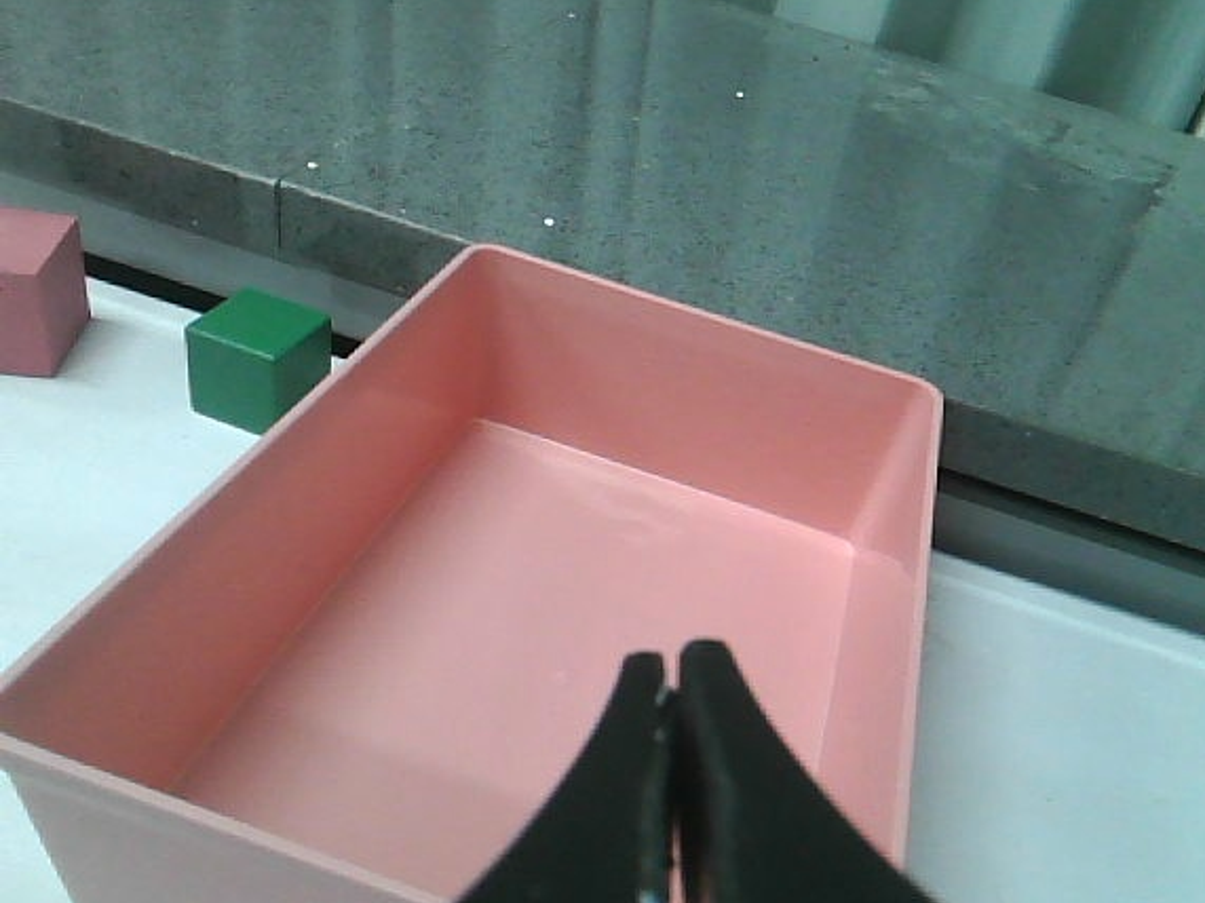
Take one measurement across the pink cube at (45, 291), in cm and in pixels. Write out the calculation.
Physical span ≈ 8.0 cm
Opposite edges: (45, 214), (45, 374)
Span in the image = 374 - 214 = 160 px
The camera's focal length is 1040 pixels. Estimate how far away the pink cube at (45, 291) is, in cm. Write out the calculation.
Distance from the camera = focal length × physical span / span in the image = 1040 × 8.0 / 160 = 52.0 cm
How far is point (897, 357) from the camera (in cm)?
52.6
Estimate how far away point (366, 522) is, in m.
0.457
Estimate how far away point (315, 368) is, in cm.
52.8
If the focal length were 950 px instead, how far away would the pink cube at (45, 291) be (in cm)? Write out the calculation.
Distance from the camera = focal length × physical span / span in the image = 950 × 8.0 / 160 = 47.5 cm
